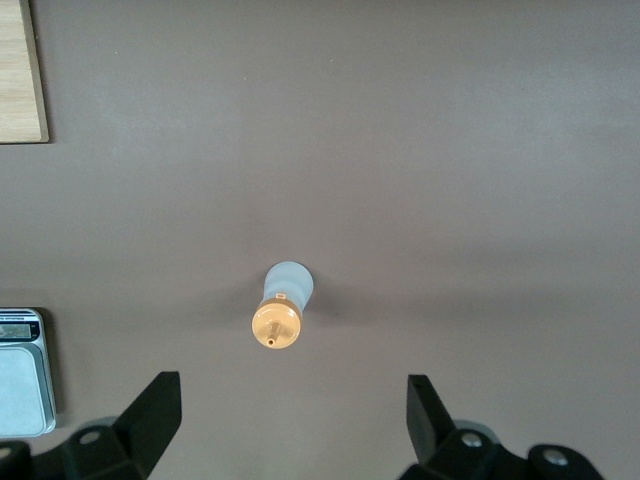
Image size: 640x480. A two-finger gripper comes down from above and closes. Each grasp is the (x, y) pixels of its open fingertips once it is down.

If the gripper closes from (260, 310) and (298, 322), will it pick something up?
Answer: No

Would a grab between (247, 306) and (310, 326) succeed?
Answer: Yes

